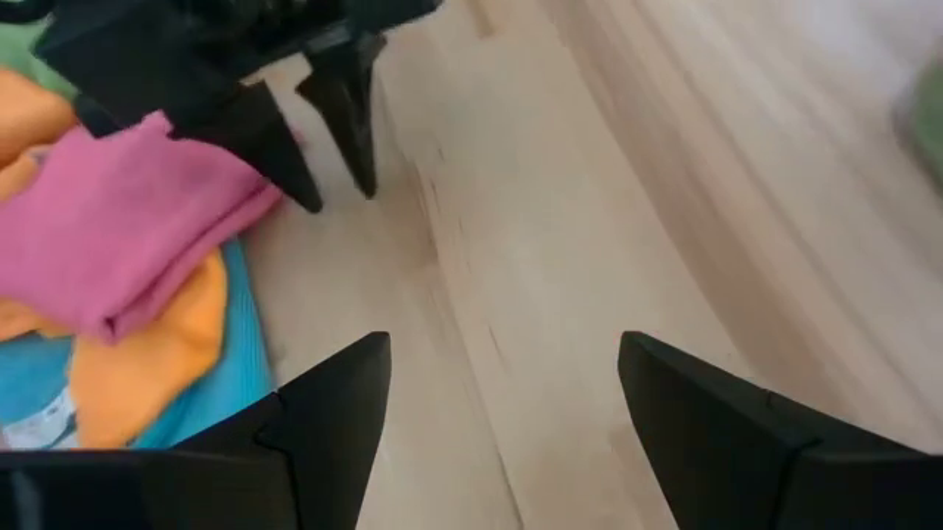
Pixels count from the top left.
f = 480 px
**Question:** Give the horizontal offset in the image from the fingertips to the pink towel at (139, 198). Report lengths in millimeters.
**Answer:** Looks like 190 mm to the left.

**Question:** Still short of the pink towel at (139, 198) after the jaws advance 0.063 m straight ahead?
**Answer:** yes

